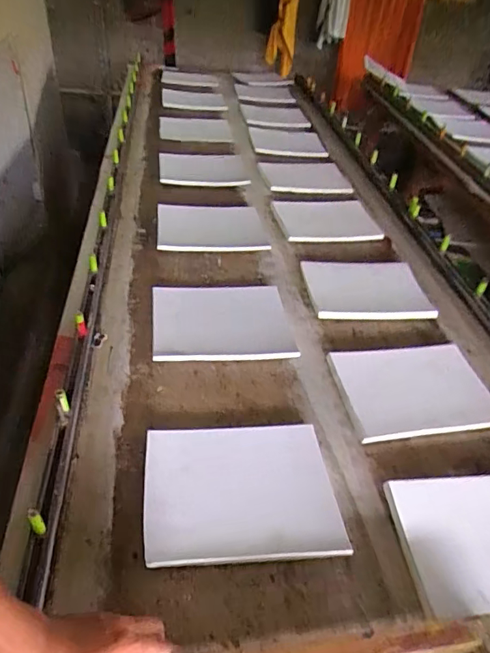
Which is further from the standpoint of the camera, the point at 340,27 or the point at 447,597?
the point at 340,27

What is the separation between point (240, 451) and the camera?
2.307ft

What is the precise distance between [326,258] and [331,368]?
1.210 ft

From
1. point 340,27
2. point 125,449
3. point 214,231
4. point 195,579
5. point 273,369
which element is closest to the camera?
point 195,579

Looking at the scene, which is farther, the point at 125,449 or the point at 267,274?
the point at 267,274

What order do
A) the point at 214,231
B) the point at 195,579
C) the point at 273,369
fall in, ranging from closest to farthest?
the point at 195,579 → the point at 273,369 → the point at 214,231

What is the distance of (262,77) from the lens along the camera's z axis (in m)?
1.92

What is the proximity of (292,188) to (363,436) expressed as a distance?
841 millimetres

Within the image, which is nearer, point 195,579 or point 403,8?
point 195,579

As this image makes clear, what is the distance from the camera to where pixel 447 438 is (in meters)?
0.76

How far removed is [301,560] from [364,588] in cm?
8.4

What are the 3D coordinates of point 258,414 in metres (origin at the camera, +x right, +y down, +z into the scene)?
(0.022, 0.145, 0.773)

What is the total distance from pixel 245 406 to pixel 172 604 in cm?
31.5

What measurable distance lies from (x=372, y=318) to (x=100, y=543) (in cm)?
64.8

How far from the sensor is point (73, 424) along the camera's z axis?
28.00 inches

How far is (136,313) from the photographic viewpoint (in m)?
0.92

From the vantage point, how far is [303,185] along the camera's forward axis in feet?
4.52

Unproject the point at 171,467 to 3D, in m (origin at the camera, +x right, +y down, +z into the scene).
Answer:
(-0.107, 0.204, 0.680)

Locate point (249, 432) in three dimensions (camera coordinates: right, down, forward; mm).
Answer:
(8, 165, 732)

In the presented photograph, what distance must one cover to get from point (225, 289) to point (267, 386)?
258 millimetres

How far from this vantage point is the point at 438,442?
0.75 m

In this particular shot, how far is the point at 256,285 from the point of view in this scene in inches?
40.28

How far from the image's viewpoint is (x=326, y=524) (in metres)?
0.62
